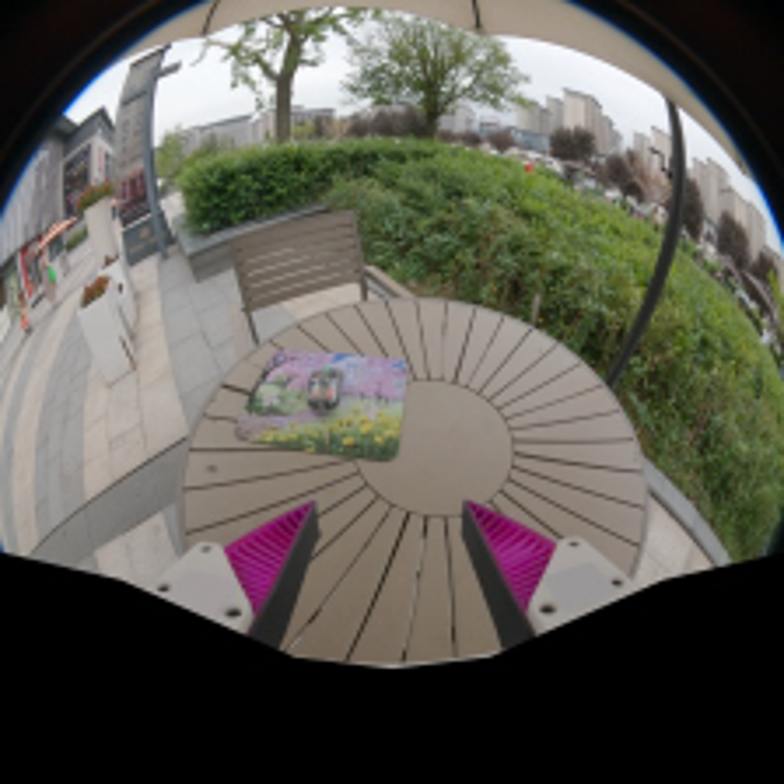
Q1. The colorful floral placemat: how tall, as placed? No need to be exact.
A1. 34 millimetres

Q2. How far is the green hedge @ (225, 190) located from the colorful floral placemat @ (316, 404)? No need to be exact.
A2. 3322 millimetres

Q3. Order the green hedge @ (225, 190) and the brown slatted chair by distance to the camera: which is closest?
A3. the brown slatted chair

